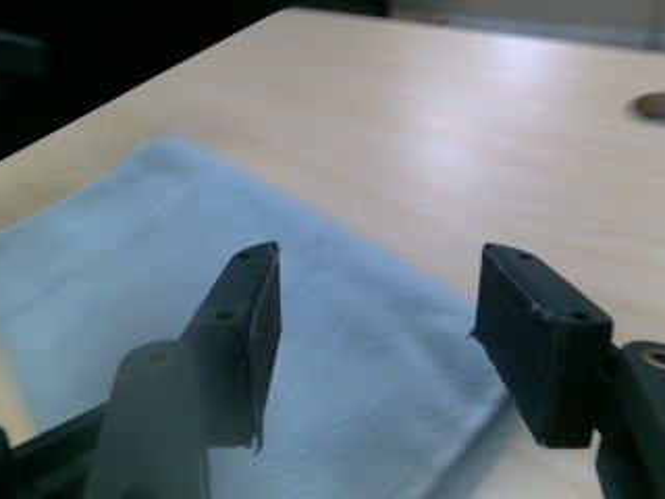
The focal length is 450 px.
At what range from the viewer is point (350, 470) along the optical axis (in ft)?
0.625

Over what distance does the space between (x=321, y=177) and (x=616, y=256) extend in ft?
0.698

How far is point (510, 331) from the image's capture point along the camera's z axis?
85mm

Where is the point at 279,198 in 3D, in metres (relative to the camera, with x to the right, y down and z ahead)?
(-0.041, -0.039, 0.349)

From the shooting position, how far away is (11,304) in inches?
13.18

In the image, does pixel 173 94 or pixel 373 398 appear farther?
pixel 173 94

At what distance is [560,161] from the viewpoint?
31.7 centimetres

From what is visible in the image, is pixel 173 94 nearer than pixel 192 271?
No

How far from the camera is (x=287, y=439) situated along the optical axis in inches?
8.19

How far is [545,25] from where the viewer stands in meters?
1.389

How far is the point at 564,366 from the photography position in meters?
0.070

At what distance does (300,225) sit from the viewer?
0.319 meters

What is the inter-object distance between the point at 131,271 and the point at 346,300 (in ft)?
0.532

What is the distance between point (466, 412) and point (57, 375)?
239 millimetres

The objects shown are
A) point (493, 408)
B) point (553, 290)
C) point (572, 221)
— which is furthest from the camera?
point (572, 221)

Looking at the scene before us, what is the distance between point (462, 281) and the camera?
0.264 metres

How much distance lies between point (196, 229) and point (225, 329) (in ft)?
0.937

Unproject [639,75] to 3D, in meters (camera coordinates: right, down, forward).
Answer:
(0.256, -0.145, 0.370)

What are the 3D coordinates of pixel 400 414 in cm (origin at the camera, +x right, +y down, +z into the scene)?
(3.1, 7.5, 20.3)

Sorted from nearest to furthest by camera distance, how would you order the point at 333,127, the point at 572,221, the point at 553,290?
the point at 553,290 < the point at 572,221 < the point at 333,127

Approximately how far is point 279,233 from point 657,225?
0.772 feet

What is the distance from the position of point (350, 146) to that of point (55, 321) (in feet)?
0.845

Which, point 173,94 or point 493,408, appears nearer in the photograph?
point 493,408
